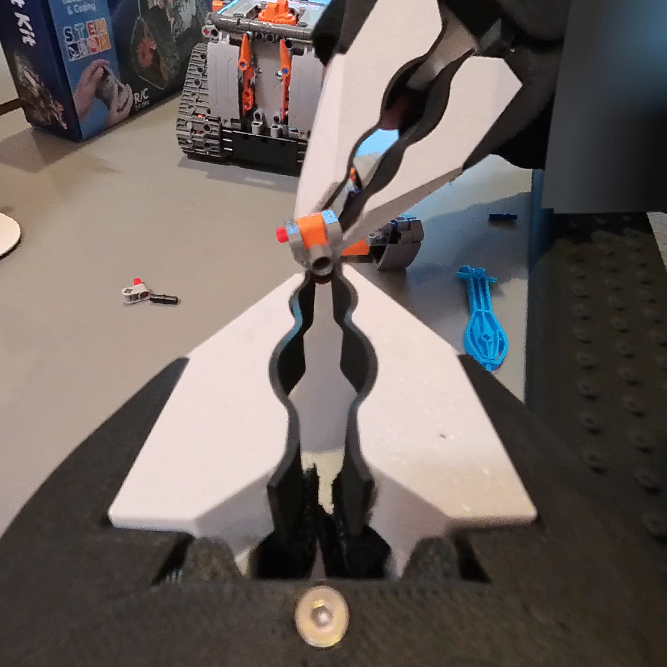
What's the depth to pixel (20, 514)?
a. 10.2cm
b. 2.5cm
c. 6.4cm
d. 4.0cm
c
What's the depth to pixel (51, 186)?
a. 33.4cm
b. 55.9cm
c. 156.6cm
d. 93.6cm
a
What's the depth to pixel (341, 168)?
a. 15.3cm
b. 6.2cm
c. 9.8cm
a
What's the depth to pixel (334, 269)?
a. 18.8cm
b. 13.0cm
b
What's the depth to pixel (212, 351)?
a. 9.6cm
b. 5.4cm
a
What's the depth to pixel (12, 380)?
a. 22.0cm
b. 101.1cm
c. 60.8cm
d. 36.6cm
a
